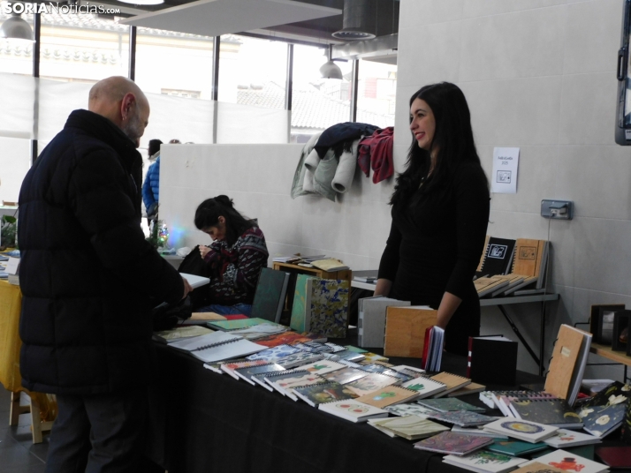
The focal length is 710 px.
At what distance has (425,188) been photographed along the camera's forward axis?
7.61 feet

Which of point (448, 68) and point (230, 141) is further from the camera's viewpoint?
point (230, 141)

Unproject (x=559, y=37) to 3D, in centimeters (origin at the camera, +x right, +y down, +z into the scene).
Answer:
(121, -99, 349)

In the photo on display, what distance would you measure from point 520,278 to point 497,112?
91cm

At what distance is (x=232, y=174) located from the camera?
18.5ft

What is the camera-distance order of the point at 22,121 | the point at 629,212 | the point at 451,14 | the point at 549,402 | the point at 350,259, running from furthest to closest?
the point at 22,121 → the point at 350,259 → the point at 451,14 → the point at 629,212 → the point at 549,402

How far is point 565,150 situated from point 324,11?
9.27 feet

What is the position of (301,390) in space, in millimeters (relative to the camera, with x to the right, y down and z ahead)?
(-35, 390, 1782)

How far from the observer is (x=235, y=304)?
12.1 feet

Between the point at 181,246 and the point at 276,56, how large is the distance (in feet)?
16.9

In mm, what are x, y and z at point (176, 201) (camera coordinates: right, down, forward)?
(-1254, -315, 6355)

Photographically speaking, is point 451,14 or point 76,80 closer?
point 451,14

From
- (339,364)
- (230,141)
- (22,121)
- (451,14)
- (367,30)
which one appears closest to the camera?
(339,364)

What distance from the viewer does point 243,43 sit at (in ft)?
33.8

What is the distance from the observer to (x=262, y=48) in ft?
34.2

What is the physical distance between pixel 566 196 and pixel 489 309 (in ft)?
2.57

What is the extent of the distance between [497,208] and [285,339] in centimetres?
188

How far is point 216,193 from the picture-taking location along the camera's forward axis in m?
5.83

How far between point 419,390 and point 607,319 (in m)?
1.21

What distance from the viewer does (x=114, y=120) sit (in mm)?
2053

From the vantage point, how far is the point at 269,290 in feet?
8.94

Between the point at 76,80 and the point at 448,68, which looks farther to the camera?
the point at 76,80

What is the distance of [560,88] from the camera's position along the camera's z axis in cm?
350
